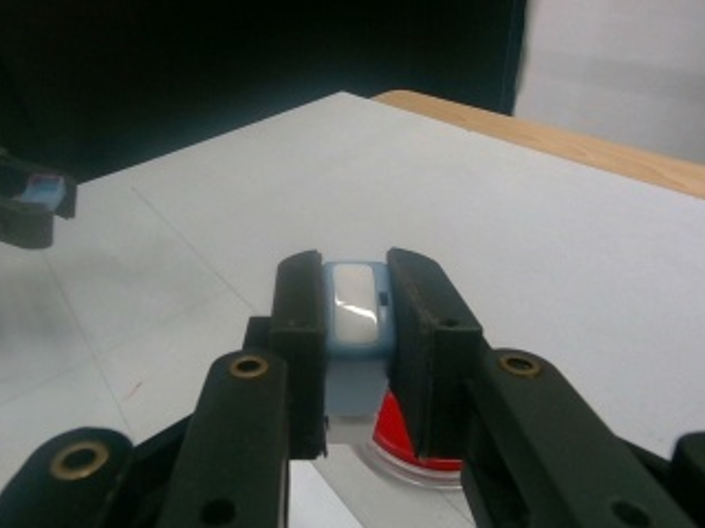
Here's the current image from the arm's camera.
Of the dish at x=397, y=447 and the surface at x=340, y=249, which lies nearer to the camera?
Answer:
the dish at x=397, y=447
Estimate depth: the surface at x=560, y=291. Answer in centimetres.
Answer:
28.9 centimetres
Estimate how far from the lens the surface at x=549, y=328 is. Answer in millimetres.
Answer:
266 millimetres
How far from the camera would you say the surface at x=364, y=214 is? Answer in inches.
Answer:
14.6 inches
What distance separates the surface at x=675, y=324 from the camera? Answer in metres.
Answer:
0.264 metres
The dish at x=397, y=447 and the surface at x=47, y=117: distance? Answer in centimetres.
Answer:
82.8 centimetres
